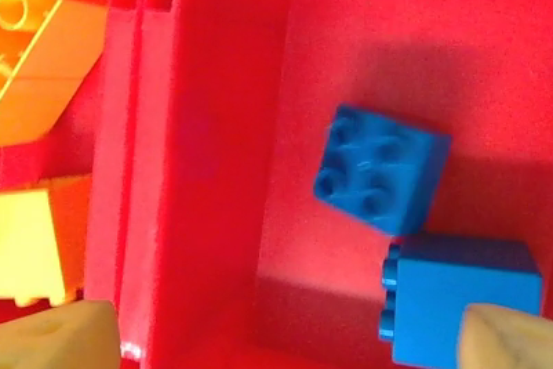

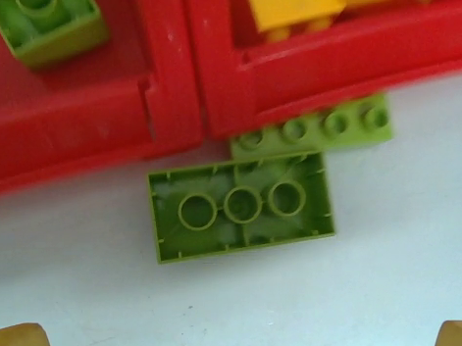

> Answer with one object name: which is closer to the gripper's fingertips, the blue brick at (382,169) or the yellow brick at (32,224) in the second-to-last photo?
blue brick
